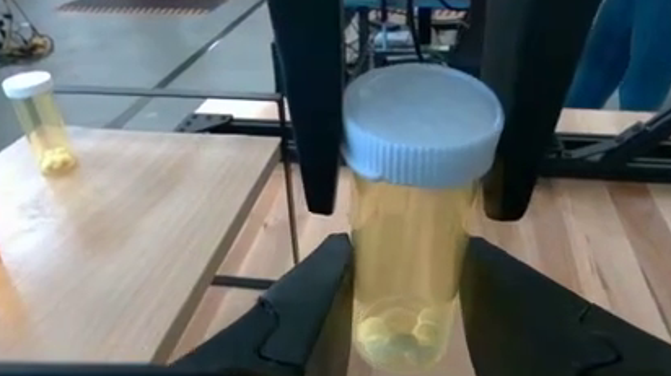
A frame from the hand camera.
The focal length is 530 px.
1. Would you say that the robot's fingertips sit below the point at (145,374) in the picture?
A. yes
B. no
B
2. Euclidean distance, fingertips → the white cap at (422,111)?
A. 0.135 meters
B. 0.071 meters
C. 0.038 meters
C
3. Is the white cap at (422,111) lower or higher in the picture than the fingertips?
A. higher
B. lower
A
